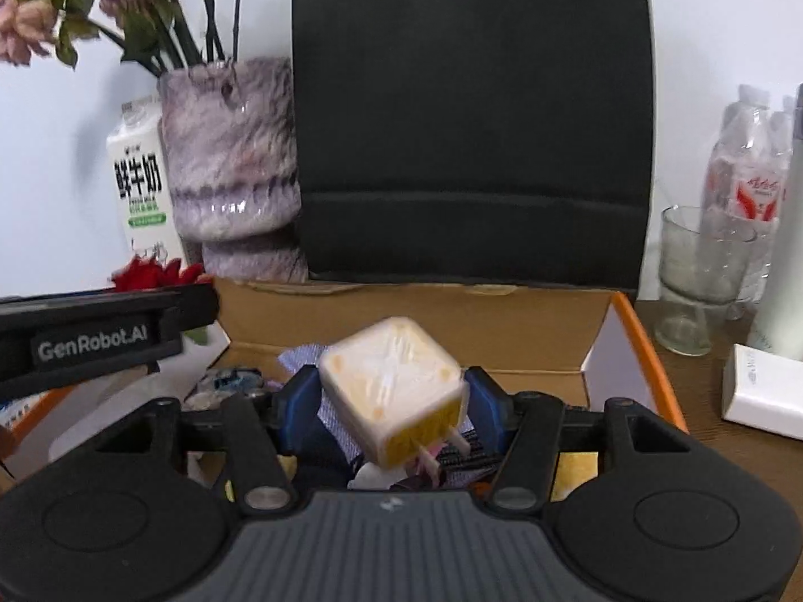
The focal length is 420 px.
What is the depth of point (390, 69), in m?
0.266
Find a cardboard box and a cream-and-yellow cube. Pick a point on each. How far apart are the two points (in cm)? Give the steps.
Cardboard box: pixel (582, 347), depth ≈ 27.7 cm
Cream-and-yellow cube: pixel (396, 388), depth ≈ 11.8 cm
Offset across the image ≈ 13.6 cm
Depth offset = 27.7 - 11.8 = 15.9 cm
Total distance = √(offset across the image² + depth offset²) = √(13.6² + 15.9²) = 20.9 cm
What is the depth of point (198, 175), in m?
0.307
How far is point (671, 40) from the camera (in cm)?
28.1
